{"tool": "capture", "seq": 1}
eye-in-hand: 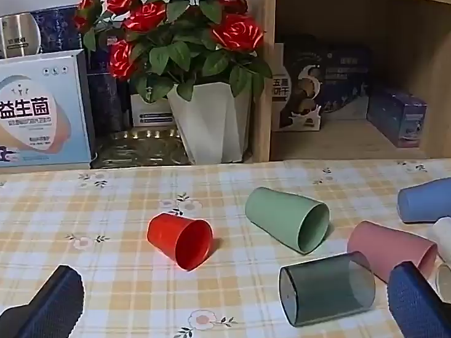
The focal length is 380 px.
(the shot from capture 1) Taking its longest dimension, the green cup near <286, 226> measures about 5 inches.
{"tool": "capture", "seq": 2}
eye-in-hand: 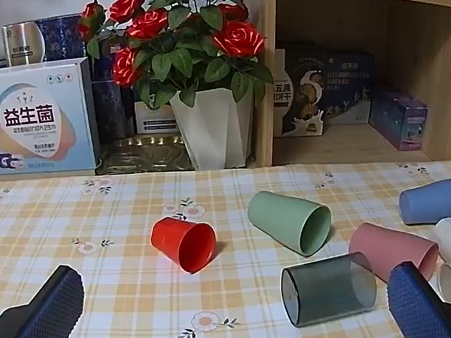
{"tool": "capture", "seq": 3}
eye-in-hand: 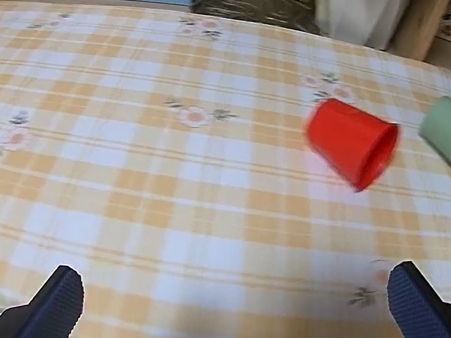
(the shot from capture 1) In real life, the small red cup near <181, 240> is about 3 inches long.
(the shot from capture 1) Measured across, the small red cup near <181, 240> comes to 2 inches.
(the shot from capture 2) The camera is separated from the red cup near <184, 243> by 19 inches.
